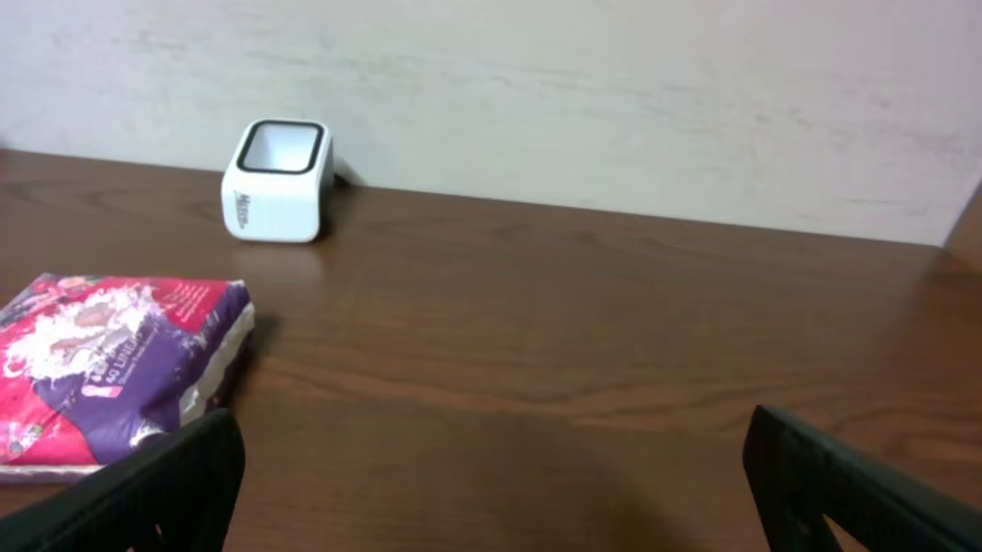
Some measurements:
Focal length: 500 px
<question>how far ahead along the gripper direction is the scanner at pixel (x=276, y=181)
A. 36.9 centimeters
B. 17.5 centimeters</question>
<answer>A. 36.9 centimeters</answer>
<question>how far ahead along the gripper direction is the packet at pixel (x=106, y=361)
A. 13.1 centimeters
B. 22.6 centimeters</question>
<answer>A. 13.1 centimeters</answer>
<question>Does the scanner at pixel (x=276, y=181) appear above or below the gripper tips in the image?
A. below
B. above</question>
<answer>B. above</answer>
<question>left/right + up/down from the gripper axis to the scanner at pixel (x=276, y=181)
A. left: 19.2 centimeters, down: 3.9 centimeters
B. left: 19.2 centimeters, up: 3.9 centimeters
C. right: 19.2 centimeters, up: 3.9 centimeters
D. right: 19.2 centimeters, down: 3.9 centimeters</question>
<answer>A. left: 19.2 centimeters, down: 3.9 centimeters</answer>
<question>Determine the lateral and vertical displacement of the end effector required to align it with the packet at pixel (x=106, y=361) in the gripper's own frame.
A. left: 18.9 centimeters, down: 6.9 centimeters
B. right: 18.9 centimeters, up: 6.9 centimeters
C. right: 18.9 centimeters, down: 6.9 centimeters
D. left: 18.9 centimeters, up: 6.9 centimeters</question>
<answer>A. left: 18.9 centimeters, down: 6.9 centimeters</answer>
